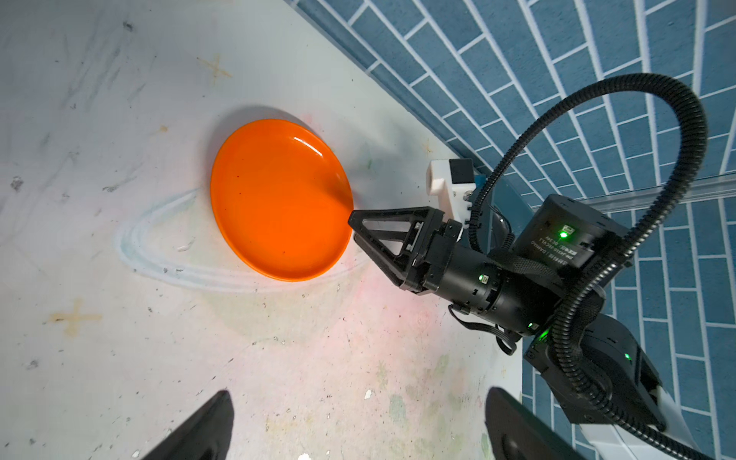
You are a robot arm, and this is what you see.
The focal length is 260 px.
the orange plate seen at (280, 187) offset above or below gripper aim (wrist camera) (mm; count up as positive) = 18
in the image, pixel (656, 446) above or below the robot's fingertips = below
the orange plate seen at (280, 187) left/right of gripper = left
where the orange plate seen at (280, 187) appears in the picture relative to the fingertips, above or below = above
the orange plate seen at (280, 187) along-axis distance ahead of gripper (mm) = 203
